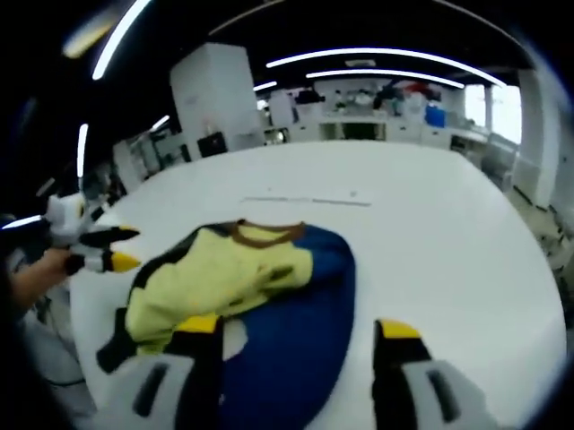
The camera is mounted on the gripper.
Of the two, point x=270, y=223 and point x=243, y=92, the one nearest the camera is point x=270, y=223.
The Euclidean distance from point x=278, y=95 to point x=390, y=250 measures 2427 millimeters.
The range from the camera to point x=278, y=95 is 1892 millimeters.
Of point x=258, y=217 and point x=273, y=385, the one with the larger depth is point x=258, y=217.
